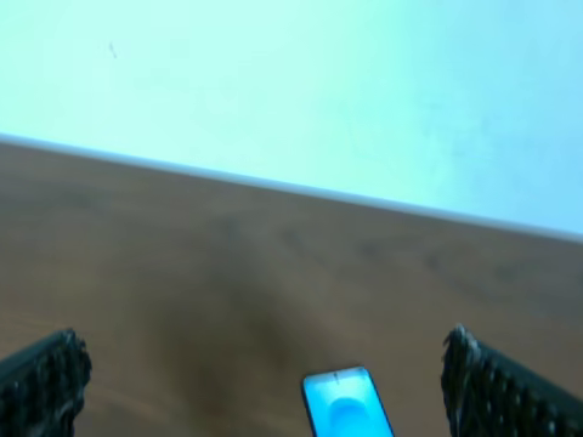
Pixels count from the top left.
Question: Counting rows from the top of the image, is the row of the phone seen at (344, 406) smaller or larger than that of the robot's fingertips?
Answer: larger

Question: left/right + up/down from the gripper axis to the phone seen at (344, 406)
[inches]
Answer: 2.9 inches right / 10.2 inches down

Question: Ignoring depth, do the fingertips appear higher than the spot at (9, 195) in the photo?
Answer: no

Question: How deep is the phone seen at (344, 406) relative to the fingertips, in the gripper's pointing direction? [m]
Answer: 0.193 metres

